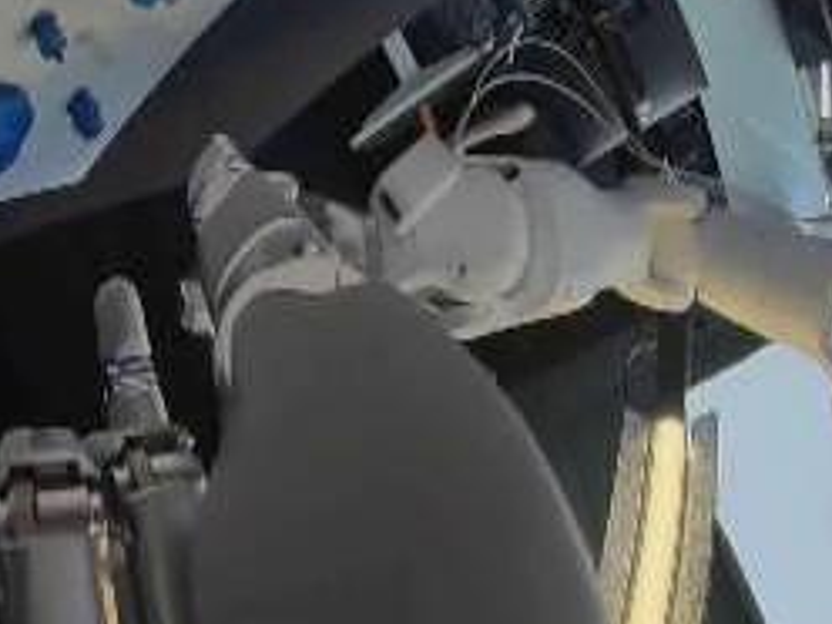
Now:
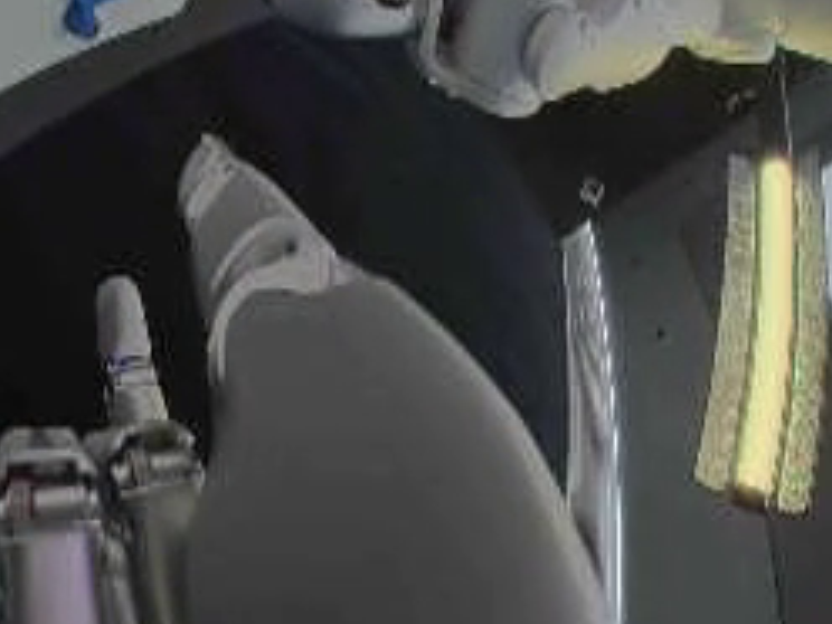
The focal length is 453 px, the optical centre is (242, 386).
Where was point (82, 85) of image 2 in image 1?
out of view
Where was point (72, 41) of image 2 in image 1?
out of view
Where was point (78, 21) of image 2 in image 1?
out of view
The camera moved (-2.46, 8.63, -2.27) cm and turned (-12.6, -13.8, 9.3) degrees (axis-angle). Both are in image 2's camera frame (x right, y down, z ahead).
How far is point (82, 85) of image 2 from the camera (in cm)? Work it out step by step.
Same point in image 1: out of view, so can't triangulate
Depth by eye ≈ 37.1 cm
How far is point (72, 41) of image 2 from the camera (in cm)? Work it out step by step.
Same point in image 1: out of view, so can't triangulate
Depth by eye ≈ 29.0 cm
